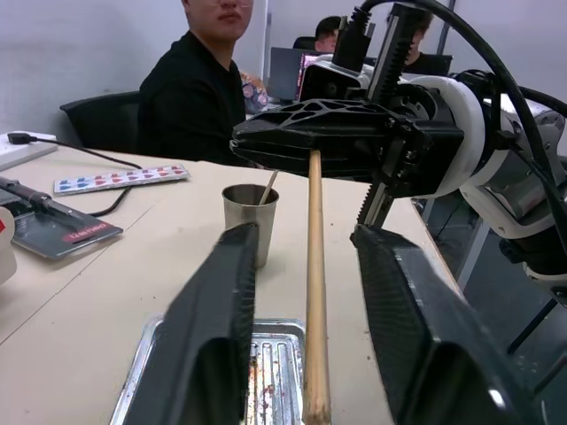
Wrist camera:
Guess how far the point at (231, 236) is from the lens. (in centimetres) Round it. 8 cm or so.
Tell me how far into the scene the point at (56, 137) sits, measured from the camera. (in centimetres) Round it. Somewhere near 77 cm.
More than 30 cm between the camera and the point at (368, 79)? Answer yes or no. no
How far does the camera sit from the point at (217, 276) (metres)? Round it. I'd say 0.07 m.
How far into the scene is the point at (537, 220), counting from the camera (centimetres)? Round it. The point at (537, 220) sits about 22 cm away.
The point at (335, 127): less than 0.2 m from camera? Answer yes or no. yes
